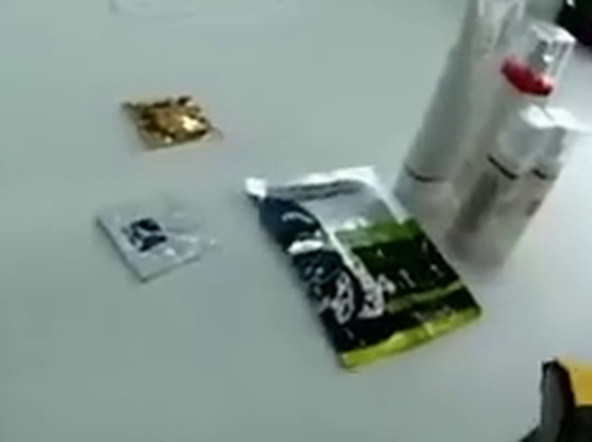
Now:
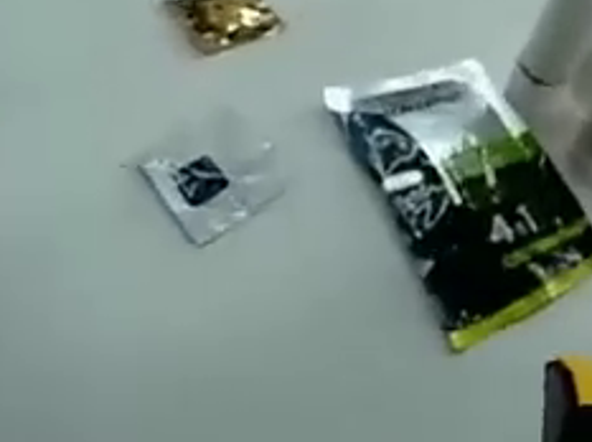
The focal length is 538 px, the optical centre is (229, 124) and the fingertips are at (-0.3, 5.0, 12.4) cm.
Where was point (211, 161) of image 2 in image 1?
[154, 221]
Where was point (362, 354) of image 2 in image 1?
[270, 365]
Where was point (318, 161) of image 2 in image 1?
[239, 230]
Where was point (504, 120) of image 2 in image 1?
[391, 209]
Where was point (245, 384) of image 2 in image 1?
[176, 380]
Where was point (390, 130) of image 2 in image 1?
[297, 212]
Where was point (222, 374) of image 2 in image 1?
[158, 372]
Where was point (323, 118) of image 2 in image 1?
[244, 200]
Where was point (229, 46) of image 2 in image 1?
[172, 144]
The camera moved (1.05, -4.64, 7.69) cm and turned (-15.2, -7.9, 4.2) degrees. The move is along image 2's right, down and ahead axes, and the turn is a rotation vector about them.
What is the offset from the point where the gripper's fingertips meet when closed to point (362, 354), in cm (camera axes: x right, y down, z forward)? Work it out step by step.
In image 1: (270, 365)
Lens distortion: noticeable, but triangulation still works here
With the camera's turn undone = (270, 365) rotated by (15.2, 7.9, -4.2) degrees = (352, 206)
Parallax in y = 206 - 354 = -148 px
Pixels from centre = 206 - 124 = 82 px
Depth = (focal length × move down - pixels from centre × move ahead) / parallax = (538 × (-4.64) - 82 × 7.69) / (-148) = (-2496.32 - 630.58) / (-148) = -3126.9 / (-148) = 21.1 cm
Right of the camera ≈ 5.7 cm
Down from the camera ≈ 9.9 cm
Offset = (right, down, depth) - fingertips = (5.7, 9.9, 21.1) - (-0.3, 5.0, 12.4) = (6.0, 4.9, 8.7) cm
Between the fingers? no
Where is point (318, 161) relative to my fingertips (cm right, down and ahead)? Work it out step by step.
In image 1: (239, 230)
Lens distortion: small
With the camera's turn undone = (239, 230) rotated by (15.2, 7.9, -4.2) degrees = (316, 82)
Parallax in y = 82 - 161 = -79 px
Pixels from centre = 82 - 124 = -42 px
Depth = (focal length × move down - pixels from centre × move ahead) / parallax = (538 × (-4.64) - (-42) × 7.69) / (-79) = (-2496.32 - (-322.98)) / (-79) = -2173.34 / (-79) = 27.5 cm
Right of the camera = (x - centre x) × depth / focal length = (318 - 229) × 27.5 / 538 = 4.5 cm
Down from the camera = (y - centre y) × depth / focal length = (161 - 124) × 27.5 / 538 = 1.9 cm
Offset = (right, down, depth) - fingertips = (4.5, 1.9, 27.5) - (-0.3, 5.0, 12.4) = (4.8, -3.1, 15.1) cm
Between the fingers? no
